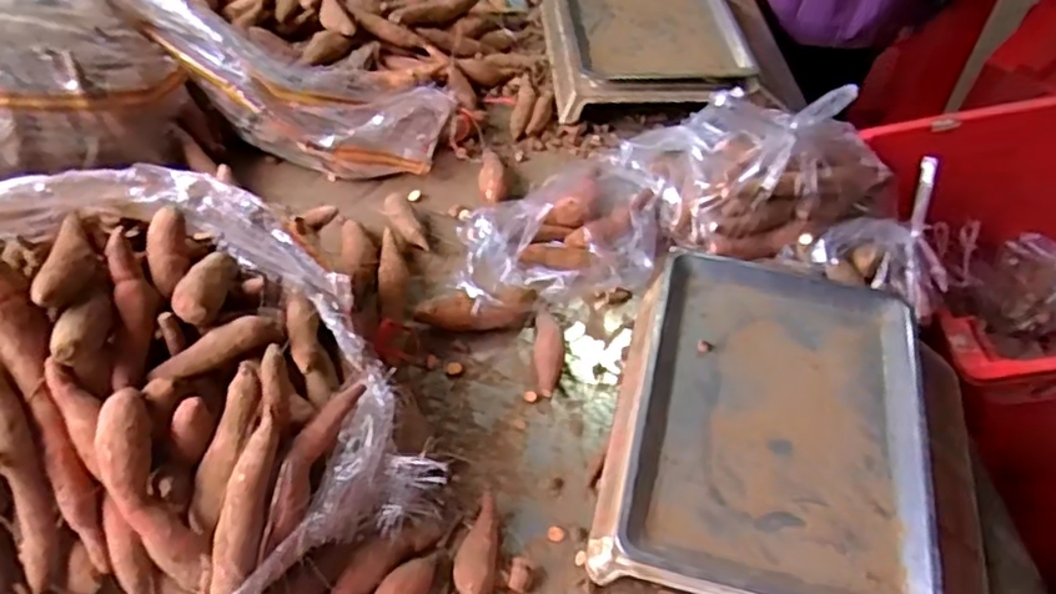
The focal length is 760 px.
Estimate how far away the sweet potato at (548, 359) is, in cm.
81.3
